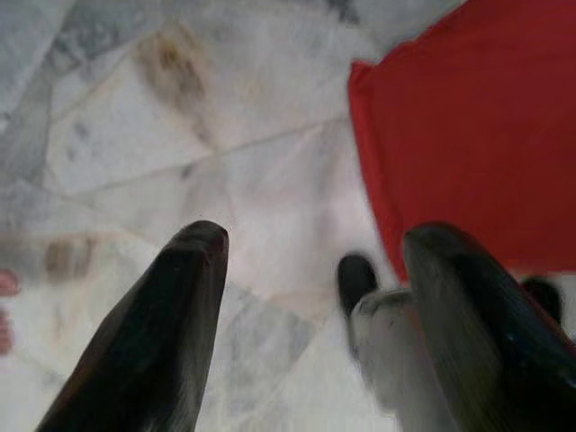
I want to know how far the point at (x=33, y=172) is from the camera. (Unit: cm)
70.6 cm

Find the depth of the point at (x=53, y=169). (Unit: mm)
701 mm

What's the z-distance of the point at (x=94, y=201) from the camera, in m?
0.690 m

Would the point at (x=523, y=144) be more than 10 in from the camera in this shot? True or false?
True

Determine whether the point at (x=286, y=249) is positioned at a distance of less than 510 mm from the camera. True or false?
False

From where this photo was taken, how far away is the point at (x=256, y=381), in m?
0.650 m

